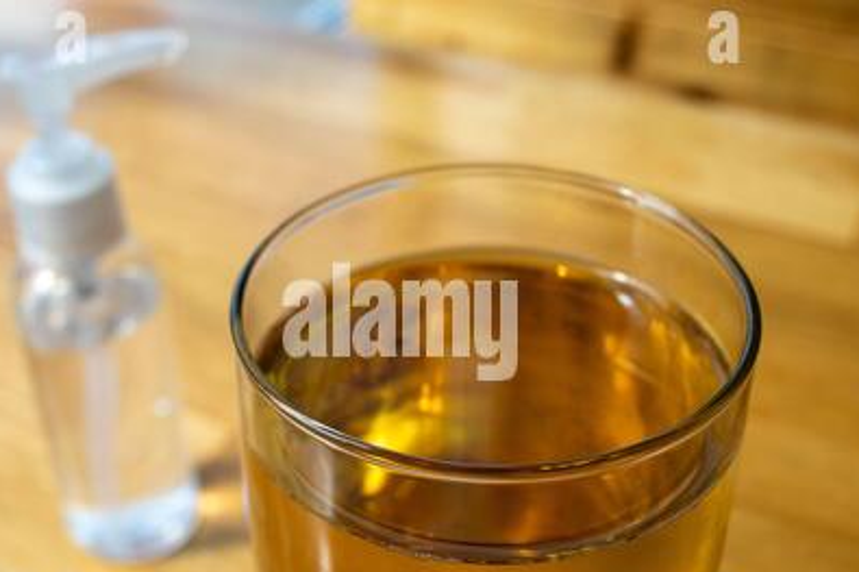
distance from the surface at 716,216 to the glass rim near 501,468? -> My estimate is 22.6 cm.
distance from the white bottle cap near 66,155 to the clear plastic bottle near 98,318? -> My estimate is 5.3 cm.
distance from the surface at 127,551 to the glass of cider near 492,414? -> My estimate is 9.8 cm.
distance from the surface at 394,148 to the surface at 83,331? -> My estimate is 13.1 cm.
How far off is the glass of cider near 492,414 from whoever took this picture? -> That's 35.7 cm.
What depth does the camera see the glass rim at? -> Depth: 29.7 cm.
distance from camera to the clear plastic bottle near 98,318? -> The depth is 43.1 cm.
how far away is the surface at 716,216 from the camera in this shot -> 50.7 cm, roughly.
